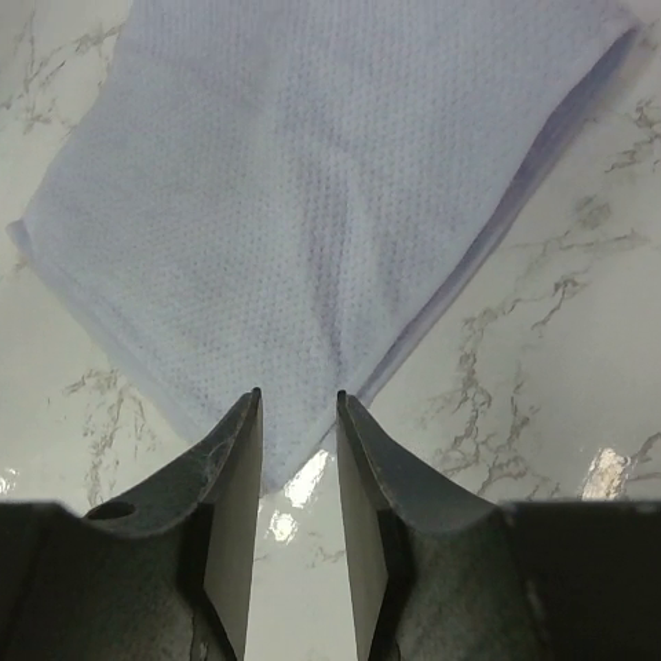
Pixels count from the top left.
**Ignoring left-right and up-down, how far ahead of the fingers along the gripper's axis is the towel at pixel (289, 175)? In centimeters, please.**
15.0

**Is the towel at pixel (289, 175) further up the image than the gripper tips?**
yes

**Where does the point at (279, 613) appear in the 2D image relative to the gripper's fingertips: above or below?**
below

